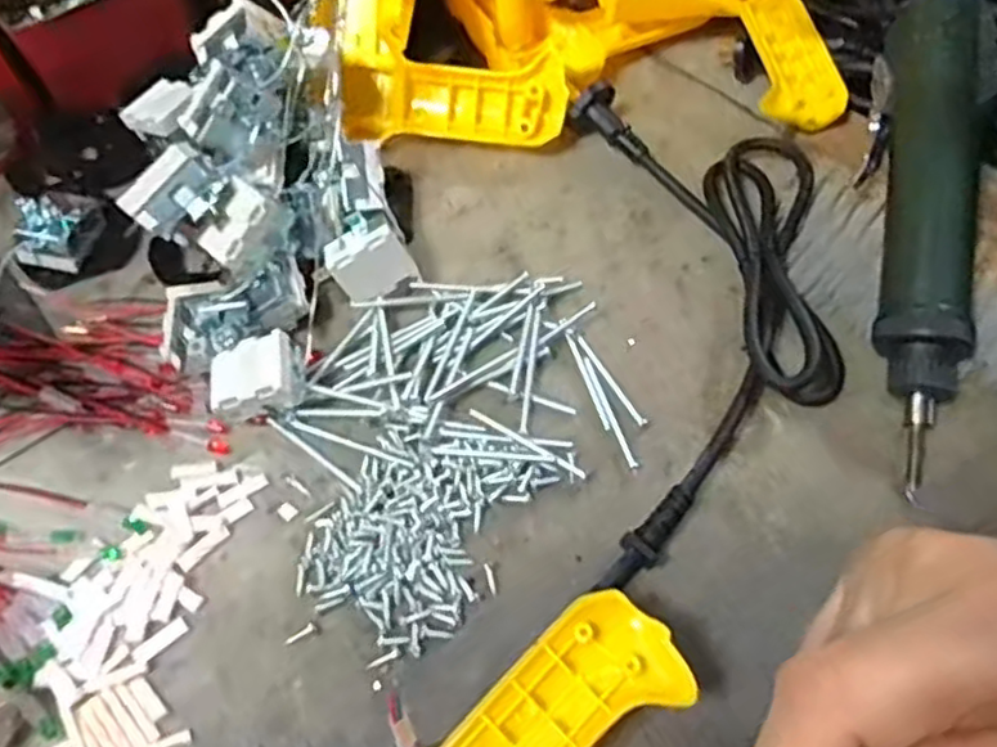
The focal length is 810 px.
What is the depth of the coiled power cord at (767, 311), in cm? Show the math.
Edge pixels: (594, 86), (623, 589)
True span ≈ 25.0 cm
Span in the image = √((623 - 594)² + (589 - 86)²) = 504 px
Depth = focal length × true span / span in the image = 810 × 25.0 / 504 = 40.2 cm
